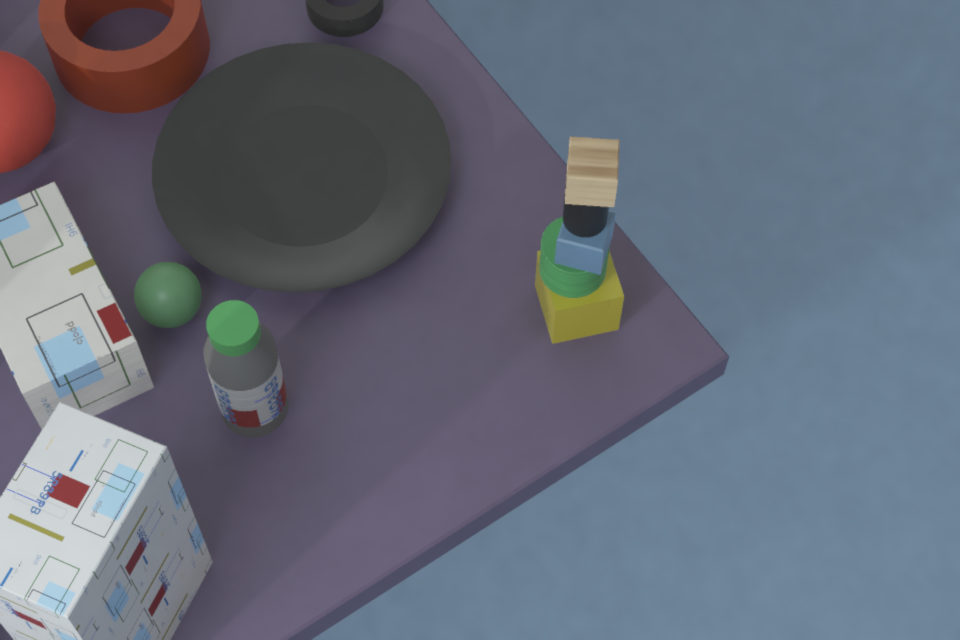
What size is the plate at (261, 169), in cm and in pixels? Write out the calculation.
True span ≈ 20.1 cm
Edge pixels: (152, 177), (450, 157)
Span in the image = sqrt((450 - 152)^2 + (177 - 157)^2) = 299 px
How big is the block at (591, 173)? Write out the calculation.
True span ≈ 3.8 cm
Edge pixels: (590, 205), (594, 138)
Span in the image = sqrt((594 - 590)^2 + (205 - 138)^2) = 67 px
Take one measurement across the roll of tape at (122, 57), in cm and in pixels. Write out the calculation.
True span ≈ 10.9 cm
Edge pixels: (50, 57), (208, 57)
Span in the image = 208 - 50 = 158 px
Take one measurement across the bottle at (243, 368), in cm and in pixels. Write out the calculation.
True span ≈ 4.2 cm
Edge pixels: (209, 377), (278, 360)
Span in the image = sqrt((278 - 209)^2 + (377 - 360)^2) = 71 px
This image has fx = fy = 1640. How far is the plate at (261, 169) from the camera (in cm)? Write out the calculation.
Distance = focal length * true span / span in the image = 1640 * 20.1 / 299 = 110.2 cm
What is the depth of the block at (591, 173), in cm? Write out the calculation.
Distance = focal length * true span / span in the image = 1640 * 3.8 / 67 = 93.0 cm
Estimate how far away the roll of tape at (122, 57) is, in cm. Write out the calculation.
Distance = focal length * true span / span in the image = 1640 * 10.9 / 158 = 113.1 cm
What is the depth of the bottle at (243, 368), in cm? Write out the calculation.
Distance = focal length * true span / span in the image = 1640 * 4.2 / 71 = 97.0 cm
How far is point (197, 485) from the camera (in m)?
1.02
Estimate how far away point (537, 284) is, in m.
1.07
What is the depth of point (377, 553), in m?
1.00
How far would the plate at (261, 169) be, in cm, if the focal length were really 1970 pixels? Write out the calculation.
Distance = focal length * true span / span in the image = 1970 * 20.1 / 299 = 132.4 cm
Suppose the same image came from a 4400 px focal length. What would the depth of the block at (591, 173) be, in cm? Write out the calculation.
Distance = focal length * true span / span in the image = 4400 * 3.8 / 67 = 249.6 cm
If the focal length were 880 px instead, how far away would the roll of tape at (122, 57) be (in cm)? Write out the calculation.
Distance = focal length * true span / span in the image = 880 * 10.9 / 158 = 60.7 cm
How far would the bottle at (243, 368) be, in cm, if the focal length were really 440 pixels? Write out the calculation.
Distance = focal length * true span / span in the image = 440 * 4.2 / 71 = 26.0 cm
